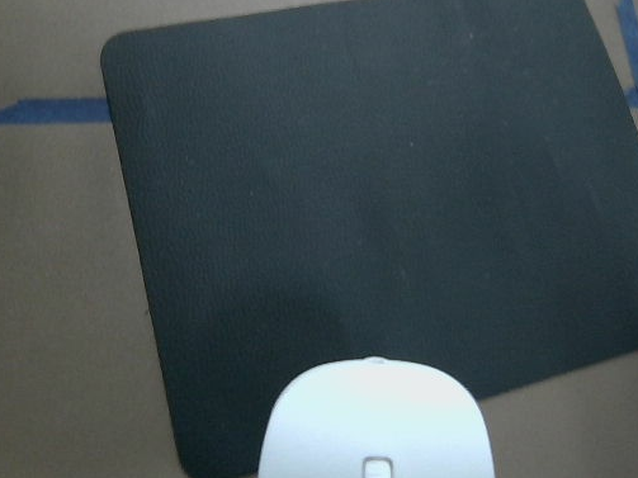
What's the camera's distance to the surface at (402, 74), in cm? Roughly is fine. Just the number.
24

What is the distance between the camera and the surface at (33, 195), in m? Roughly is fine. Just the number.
0.21

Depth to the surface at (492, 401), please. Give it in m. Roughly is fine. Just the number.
0.21

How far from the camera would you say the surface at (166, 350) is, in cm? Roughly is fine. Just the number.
20

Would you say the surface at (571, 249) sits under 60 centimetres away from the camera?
Yes

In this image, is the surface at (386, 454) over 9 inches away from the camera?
No

